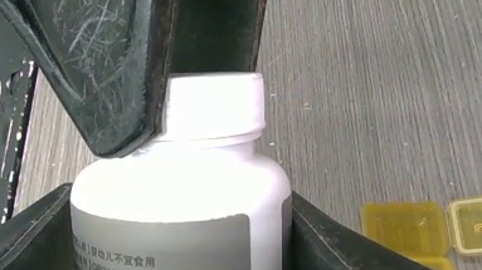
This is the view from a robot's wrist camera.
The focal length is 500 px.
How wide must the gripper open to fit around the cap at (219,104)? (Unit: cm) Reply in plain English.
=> Around 1.3 cm, I'd say.
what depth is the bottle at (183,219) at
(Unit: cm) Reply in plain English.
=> 9.5 cm, roughly.
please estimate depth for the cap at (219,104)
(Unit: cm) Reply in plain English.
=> Around 10.0 cm.
